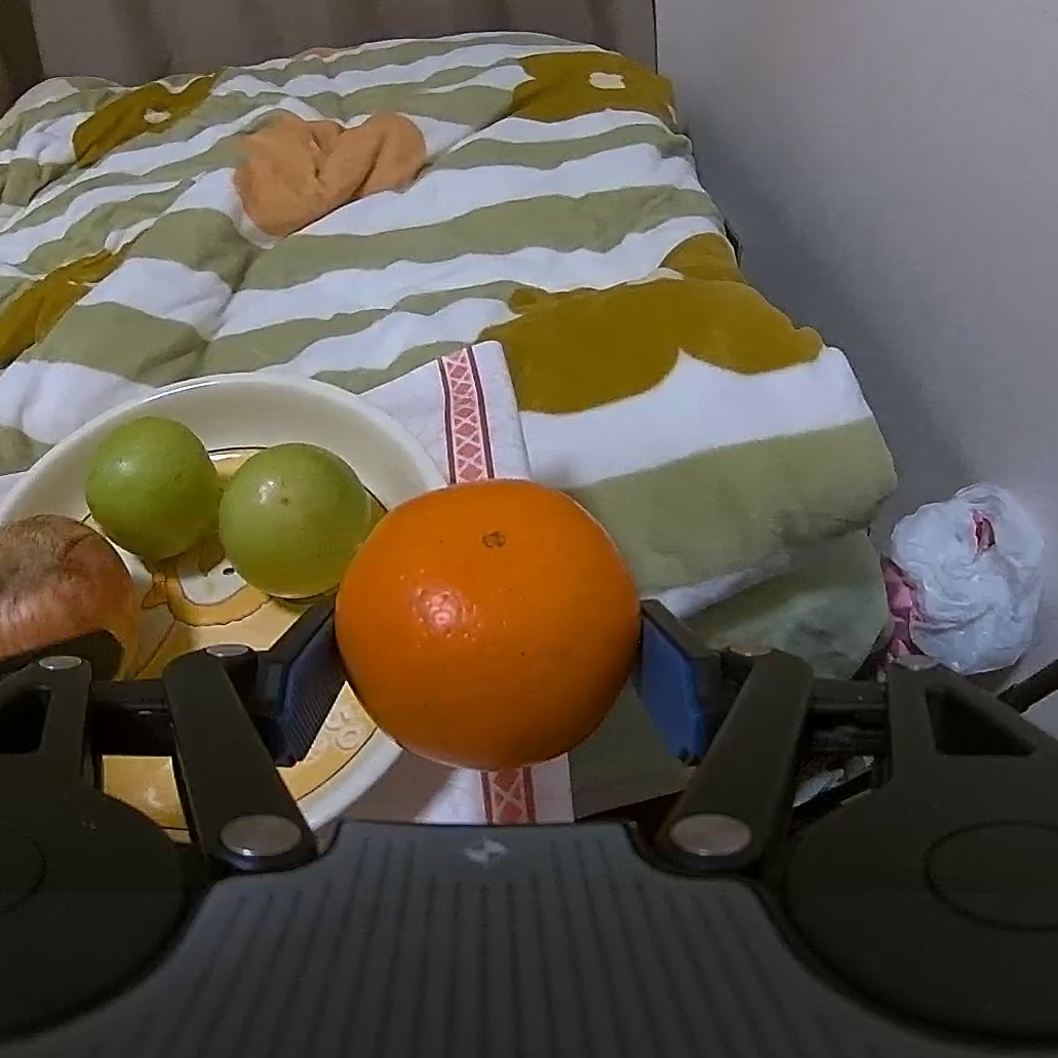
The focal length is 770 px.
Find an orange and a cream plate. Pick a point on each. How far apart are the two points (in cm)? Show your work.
Orange: pixel (485, 609), depth ≈ 11.3 cm
Cream plate: pixel (195, 604), depth ≈ 26.8 cm
Offset across the image ≈ 11.4 cm
Depth offset = 26.8 − 11.3 = 15.5 cm
Total distance = √(offset across the image² + depth offset²) = √(11.4² + 15.5²) = 19.2 cm
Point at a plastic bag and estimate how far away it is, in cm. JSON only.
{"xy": [971, 553], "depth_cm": 52.9}
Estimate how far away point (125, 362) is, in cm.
60.3
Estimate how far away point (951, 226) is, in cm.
55.1
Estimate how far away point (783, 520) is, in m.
0.421
